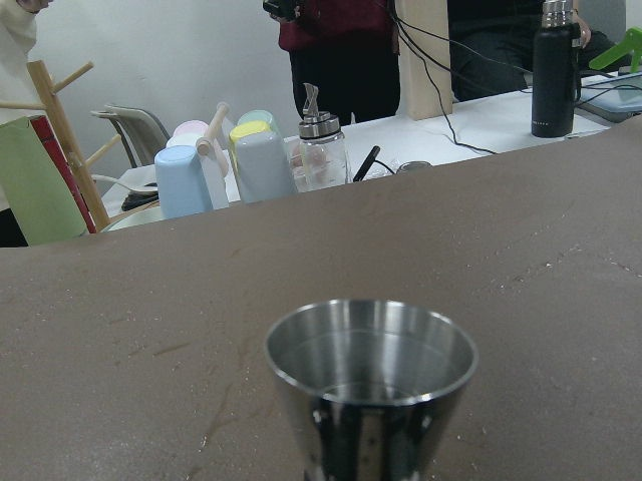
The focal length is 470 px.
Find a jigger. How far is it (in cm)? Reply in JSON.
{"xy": [373, 373], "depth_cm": 21.4}
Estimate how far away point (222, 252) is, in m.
0.436
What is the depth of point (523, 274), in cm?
32.4
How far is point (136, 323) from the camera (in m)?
0.354
